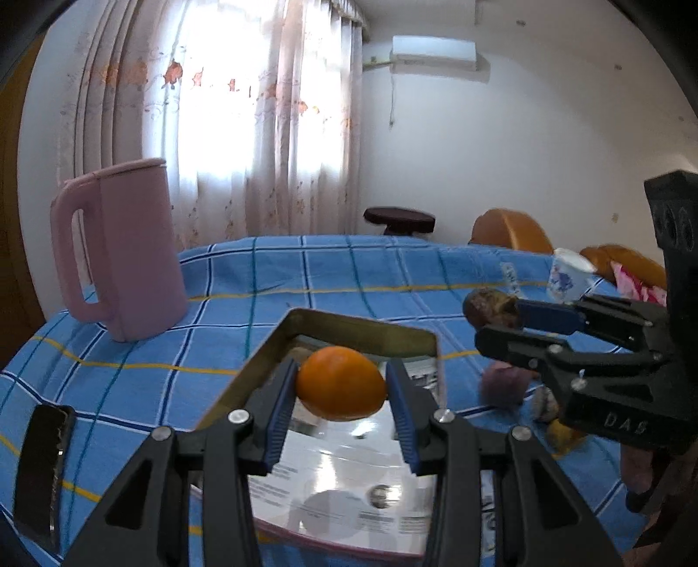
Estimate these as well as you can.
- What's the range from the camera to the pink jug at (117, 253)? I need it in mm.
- Roughly 217 mm.
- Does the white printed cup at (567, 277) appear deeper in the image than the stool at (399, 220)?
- no
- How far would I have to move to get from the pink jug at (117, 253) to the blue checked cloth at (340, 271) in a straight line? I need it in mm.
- That's roughly 315 mm.
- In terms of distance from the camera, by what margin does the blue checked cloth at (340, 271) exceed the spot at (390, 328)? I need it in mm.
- Something like 160 mm.
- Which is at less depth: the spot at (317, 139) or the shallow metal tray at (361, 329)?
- It's the shallow metal tray at (361, 329).
